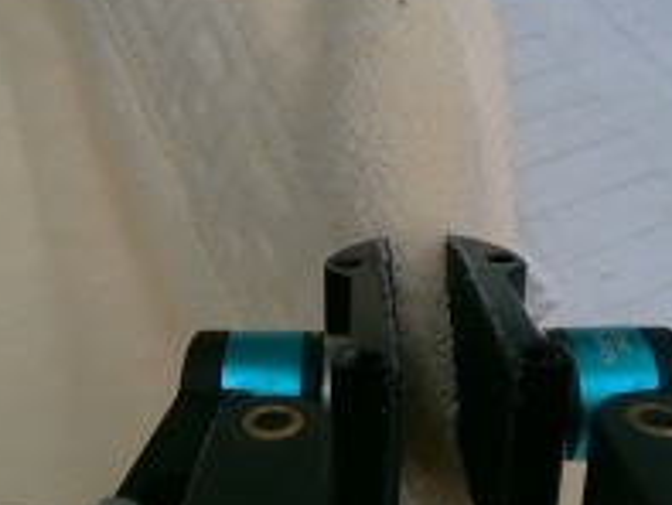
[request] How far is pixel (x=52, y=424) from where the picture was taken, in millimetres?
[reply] about 195 mm
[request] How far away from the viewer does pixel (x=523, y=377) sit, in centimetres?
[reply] about 7.8 cm
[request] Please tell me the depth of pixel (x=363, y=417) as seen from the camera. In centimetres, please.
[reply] about 7.9 cm
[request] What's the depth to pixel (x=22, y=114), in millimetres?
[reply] about 265 mm
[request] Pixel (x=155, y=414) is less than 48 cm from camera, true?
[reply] yes
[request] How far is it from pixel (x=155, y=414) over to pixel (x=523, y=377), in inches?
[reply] about 5.5 in
